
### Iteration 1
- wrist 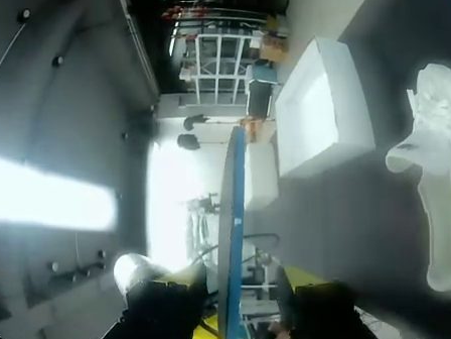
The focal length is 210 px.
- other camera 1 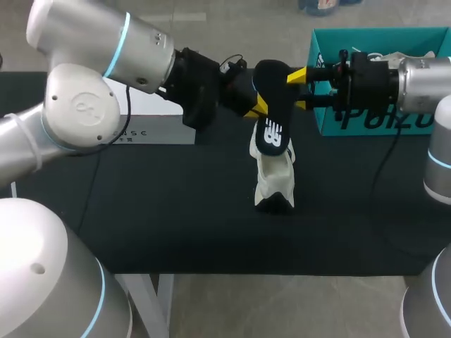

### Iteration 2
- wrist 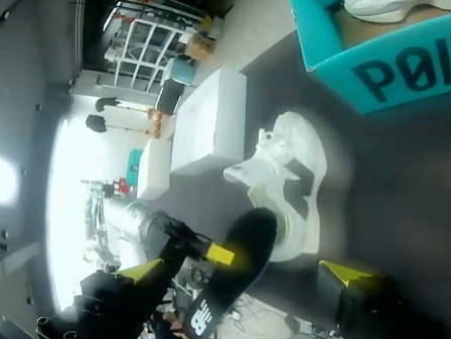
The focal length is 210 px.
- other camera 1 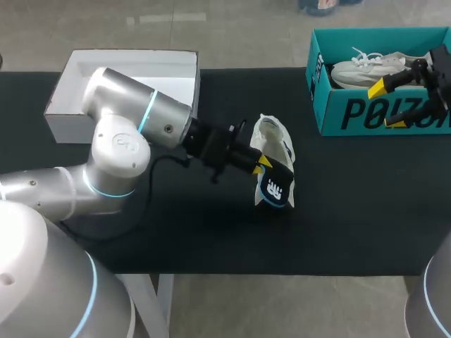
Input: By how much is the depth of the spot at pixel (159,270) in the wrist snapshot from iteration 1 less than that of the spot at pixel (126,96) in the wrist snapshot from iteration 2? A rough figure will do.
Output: 14 ft
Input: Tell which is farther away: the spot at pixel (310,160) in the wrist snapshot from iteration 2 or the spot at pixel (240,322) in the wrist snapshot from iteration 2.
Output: The spot at pixel (240,322) in the wrist snapshot from iteration 2
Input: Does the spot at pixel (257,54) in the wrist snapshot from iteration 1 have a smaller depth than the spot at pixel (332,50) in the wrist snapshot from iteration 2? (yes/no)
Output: No
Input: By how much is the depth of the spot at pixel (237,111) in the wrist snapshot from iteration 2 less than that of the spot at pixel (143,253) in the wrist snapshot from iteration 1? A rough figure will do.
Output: 12 ft
